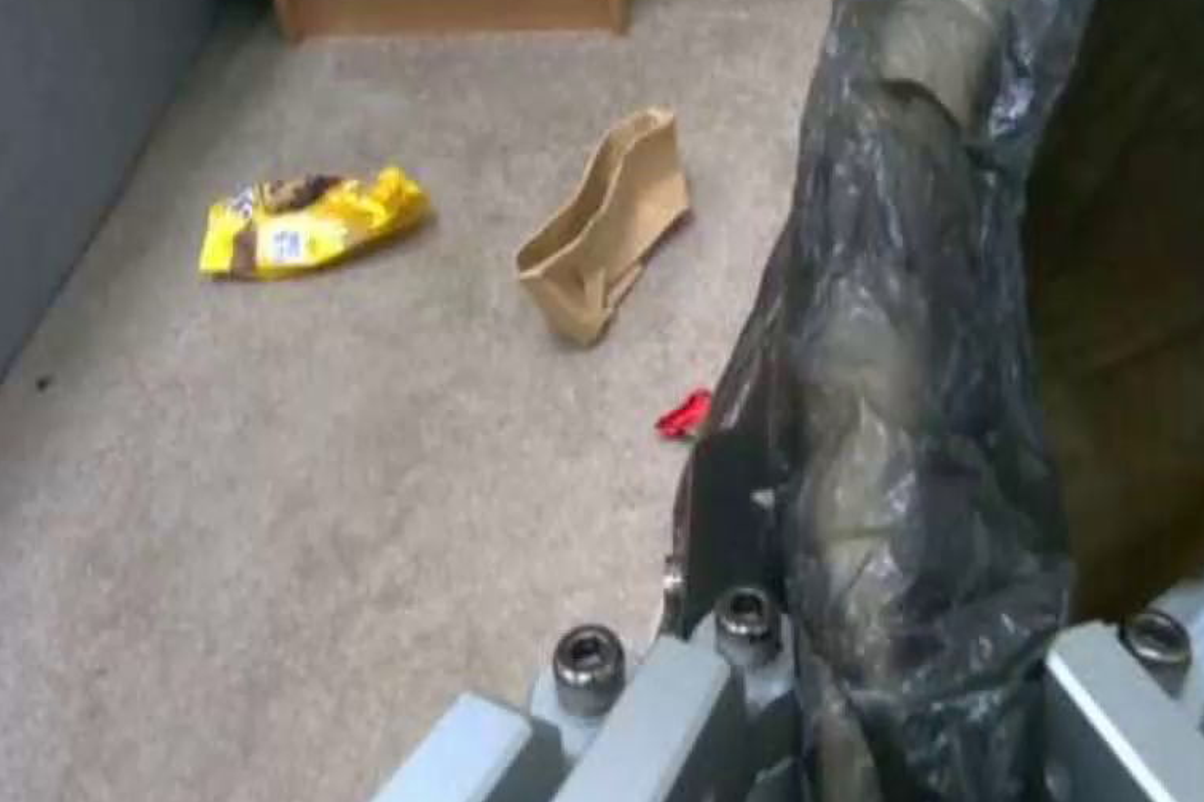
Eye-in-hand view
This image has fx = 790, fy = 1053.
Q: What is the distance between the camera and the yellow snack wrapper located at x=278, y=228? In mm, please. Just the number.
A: 661
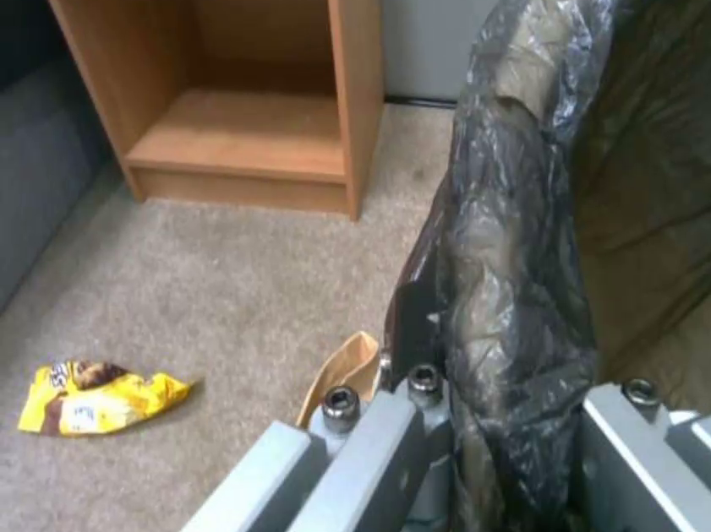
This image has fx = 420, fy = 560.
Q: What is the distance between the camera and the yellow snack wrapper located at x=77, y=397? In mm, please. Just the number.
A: 468
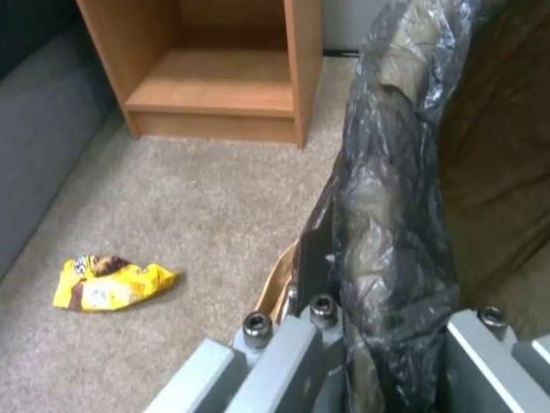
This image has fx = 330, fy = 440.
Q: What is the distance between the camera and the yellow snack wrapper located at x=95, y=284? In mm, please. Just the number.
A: 480
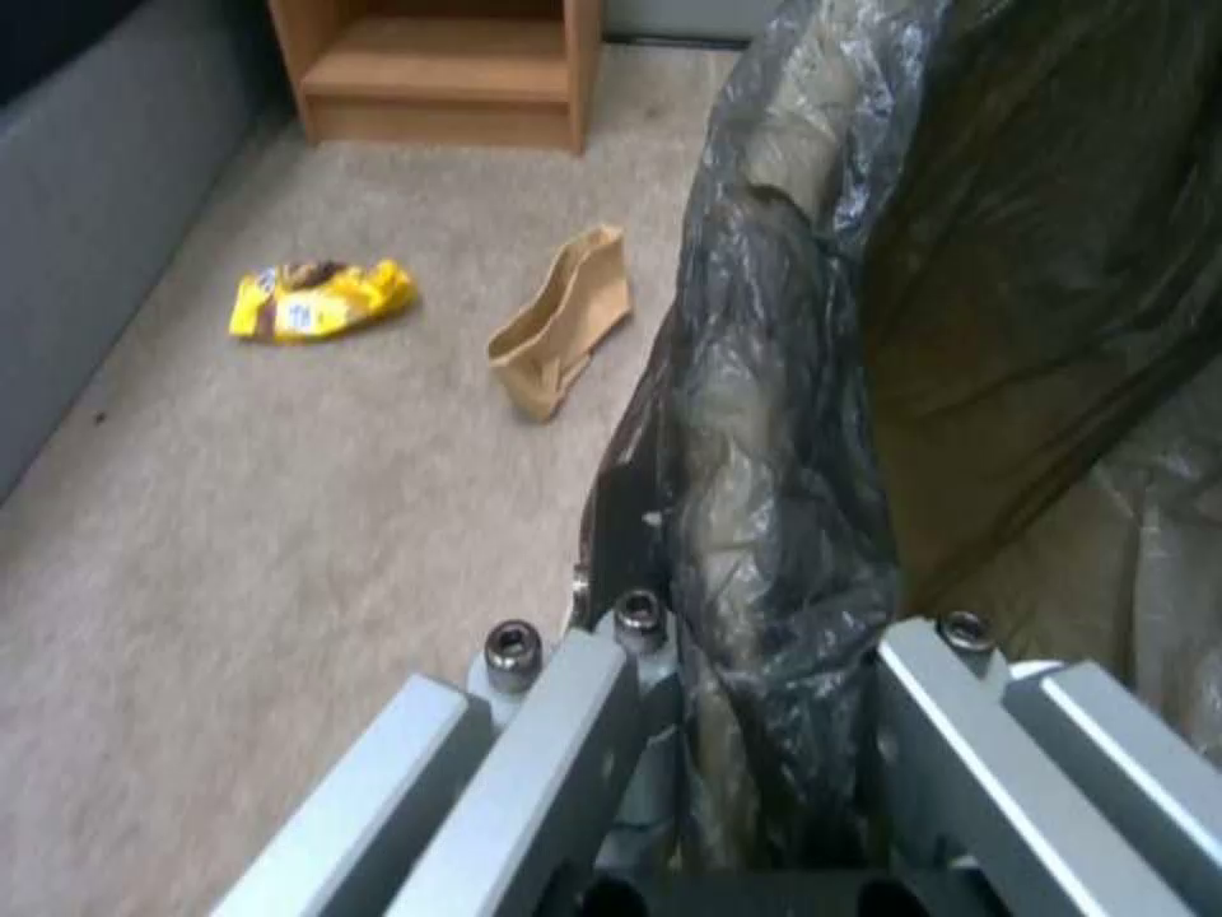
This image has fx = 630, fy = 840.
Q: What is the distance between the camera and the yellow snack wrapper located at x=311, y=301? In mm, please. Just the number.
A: 644
